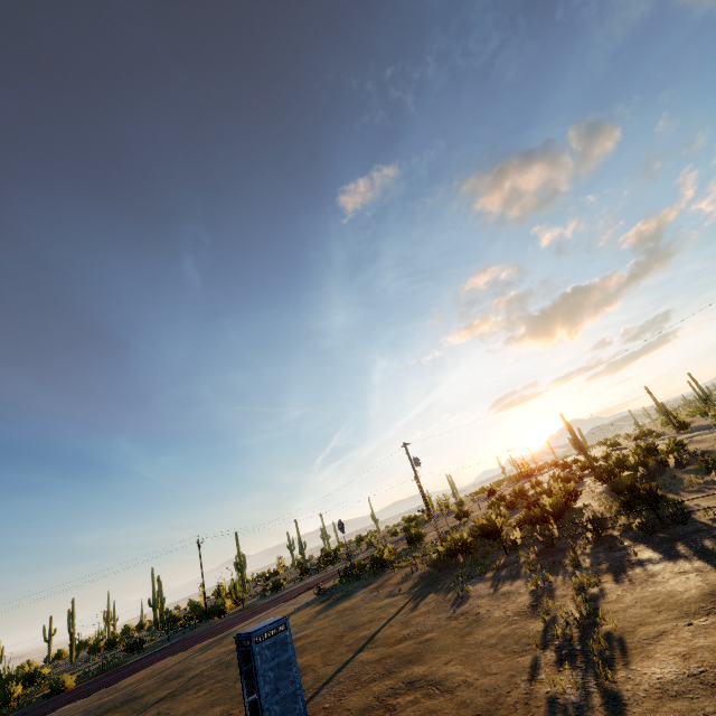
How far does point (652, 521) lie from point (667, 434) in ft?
234

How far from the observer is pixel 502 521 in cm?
2505

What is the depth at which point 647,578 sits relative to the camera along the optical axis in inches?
422

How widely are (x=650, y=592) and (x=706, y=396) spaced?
92860mm

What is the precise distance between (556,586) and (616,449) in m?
82.8

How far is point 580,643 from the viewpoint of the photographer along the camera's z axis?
8547 millimetres

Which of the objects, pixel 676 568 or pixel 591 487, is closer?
pixel 676 568

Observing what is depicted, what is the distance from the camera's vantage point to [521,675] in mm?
8172

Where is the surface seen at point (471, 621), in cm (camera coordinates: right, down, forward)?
(395, 916, 1245)

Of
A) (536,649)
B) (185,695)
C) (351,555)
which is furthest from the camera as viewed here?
(351,555)

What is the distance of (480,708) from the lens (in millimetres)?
7469

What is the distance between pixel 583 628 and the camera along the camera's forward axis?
910 centimetres

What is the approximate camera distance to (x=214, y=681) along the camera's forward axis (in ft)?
53.1

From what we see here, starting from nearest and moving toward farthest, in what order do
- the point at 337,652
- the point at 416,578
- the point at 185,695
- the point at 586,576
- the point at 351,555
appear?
the point at 586,576 → the point at 337,652 → the point at 185,695 → the point at 416,578 → the point at 351,555

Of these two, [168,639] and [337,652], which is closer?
[337,652]

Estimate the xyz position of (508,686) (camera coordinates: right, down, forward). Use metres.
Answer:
(3.33, 7.26, 7.92)

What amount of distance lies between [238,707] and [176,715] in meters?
3.75

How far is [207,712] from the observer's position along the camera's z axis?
12.9 meters

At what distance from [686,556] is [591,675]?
272 inches

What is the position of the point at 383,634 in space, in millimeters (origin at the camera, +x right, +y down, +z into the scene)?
(1005, 11052, 14289)

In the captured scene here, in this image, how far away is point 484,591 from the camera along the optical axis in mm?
15172

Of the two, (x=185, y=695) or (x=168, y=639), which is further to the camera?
(x=168, y=639)

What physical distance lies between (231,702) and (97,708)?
11678 millimetres
